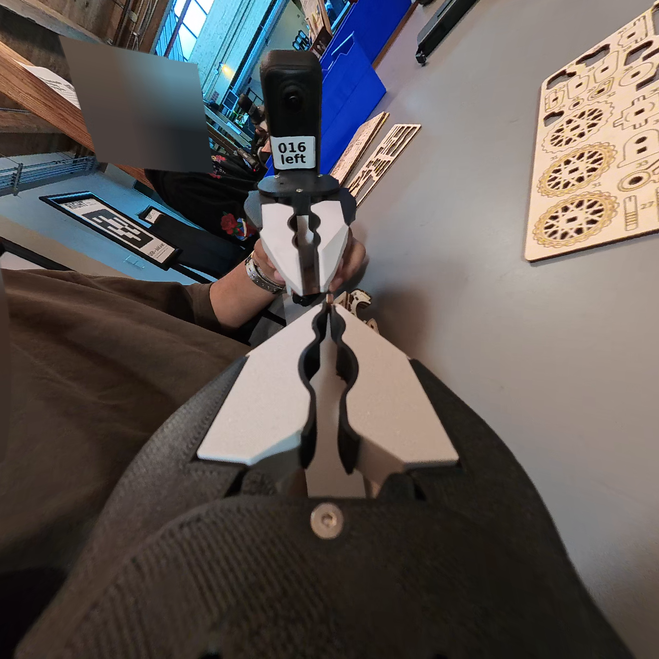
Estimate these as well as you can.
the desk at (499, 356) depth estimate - 6 inches
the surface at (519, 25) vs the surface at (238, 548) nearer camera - the surface at (238, 548)
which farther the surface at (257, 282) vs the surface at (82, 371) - the surface at (257, 282)
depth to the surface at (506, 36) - 11 inches
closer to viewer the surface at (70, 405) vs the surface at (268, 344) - the surface at (268, 344)
